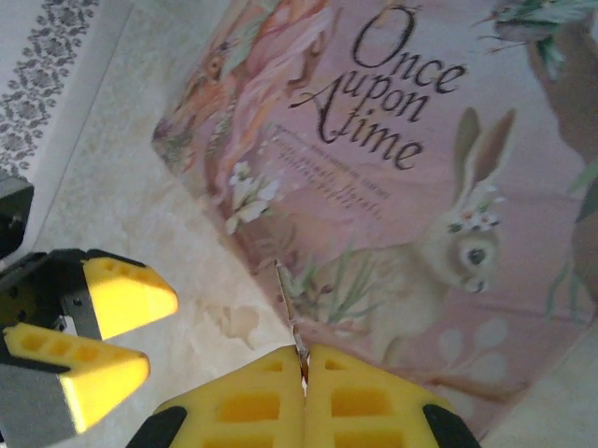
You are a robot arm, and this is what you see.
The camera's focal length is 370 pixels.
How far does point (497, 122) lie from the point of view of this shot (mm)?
It's about 106 mm away.

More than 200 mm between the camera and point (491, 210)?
No.

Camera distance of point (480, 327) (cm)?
Close to 9 cm.

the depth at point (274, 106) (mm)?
About 174 mm.

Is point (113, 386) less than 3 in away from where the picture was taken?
No.

